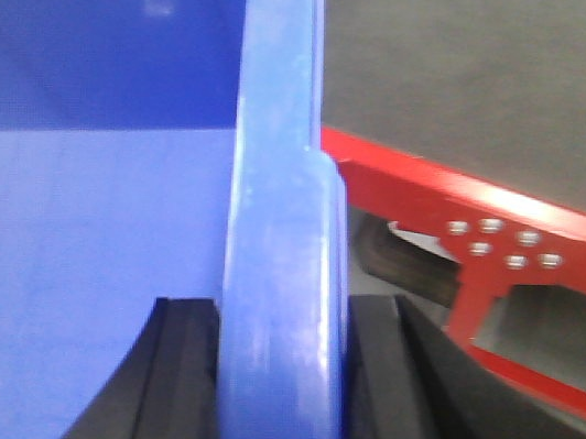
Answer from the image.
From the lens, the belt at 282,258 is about 9.9 cm away.
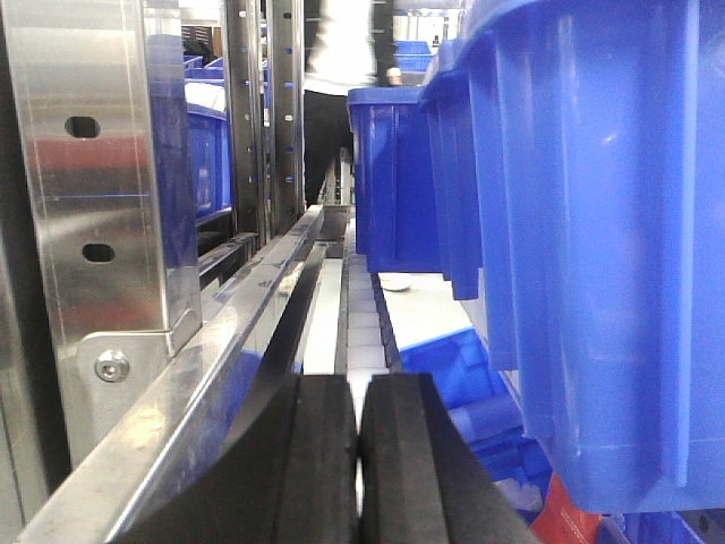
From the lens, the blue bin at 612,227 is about 17.2 cm away.
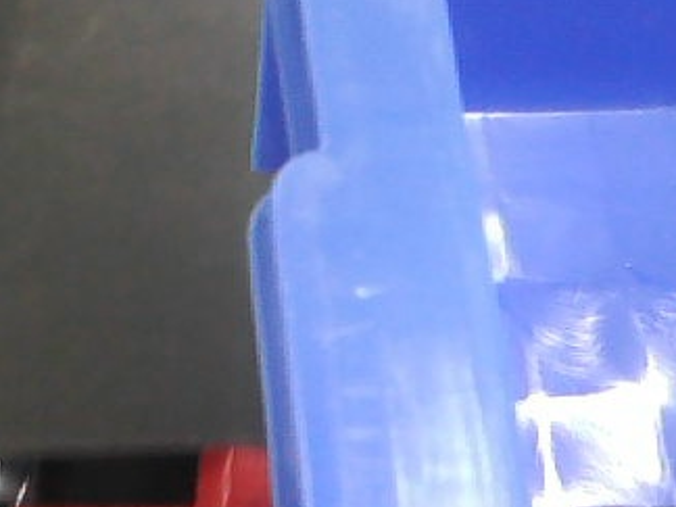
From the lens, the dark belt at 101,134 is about 59.1 cm away.
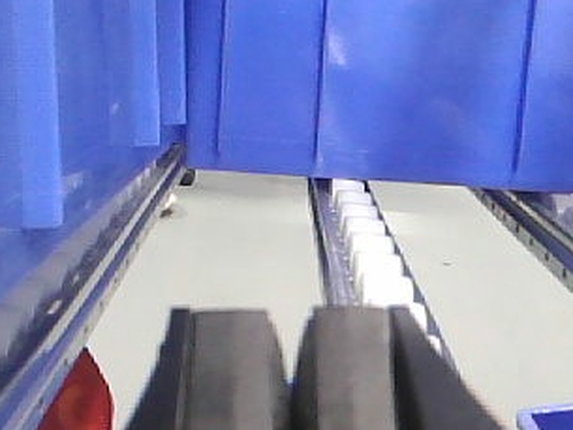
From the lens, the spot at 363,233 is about 54.4 cm away.
